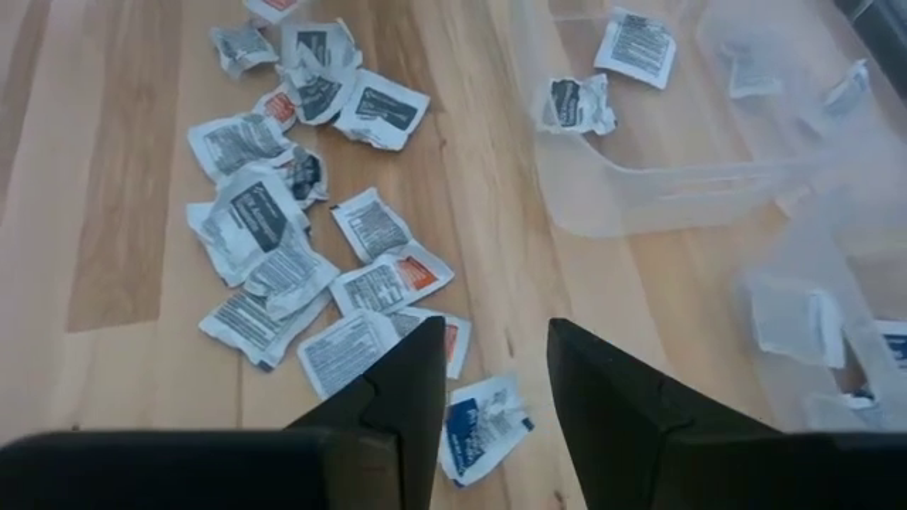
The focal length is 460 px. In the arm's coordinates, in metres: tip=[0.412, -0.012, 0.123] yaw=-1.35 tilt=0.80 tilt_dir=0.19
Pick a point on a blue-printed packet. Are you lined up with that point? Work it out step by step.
Blue-printed packet: at (479, 417)
Spot straight below the gripper: (464, 404)
Error right in the image ≈ 0.008 m
Error up in the image ≈ -0.007 m
Image right, in the arm's axes = (cos(yaw), sin(yaw)) = (cos(-1.35), sin(-1.35)) = (0.219, -0.976)
Image up, in the arm's axes = (-sin(yaw), cos(yaw)) = (0.976, 0.219)
Move = error right · image right + error up · image up = 0.008 · (0.219, -0.976) + (-0.007) · (0.976, 0.219) = (-0.005, -0.009) m
Target = tip + move = (0.412, -0.012) + (-0.005, -0.009) = (0.407, -0.021) m
Length of the move = √((-0.005)² + (-0.009)²) = 0.010 m
Lined up (within 0.02 m)? 0.010 < 0.02, so yes
